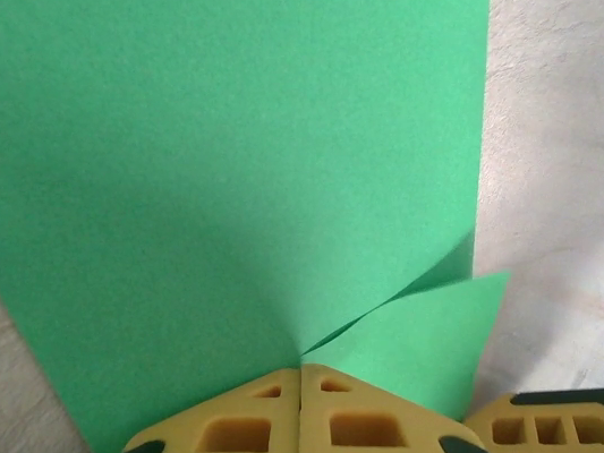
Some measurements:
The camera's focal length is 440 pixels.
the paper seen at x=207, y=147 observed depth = 2.6 inches
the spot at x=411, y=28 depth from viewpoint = 3.4 inches
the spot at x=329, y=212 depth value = 3.4 inches
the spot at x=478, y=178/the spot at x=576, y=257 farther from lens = The spot at x=576, y=257
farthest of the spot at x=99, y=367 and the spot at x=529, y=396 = The spot at x=529, y=396
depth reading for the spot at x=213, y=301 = 2.9 inches
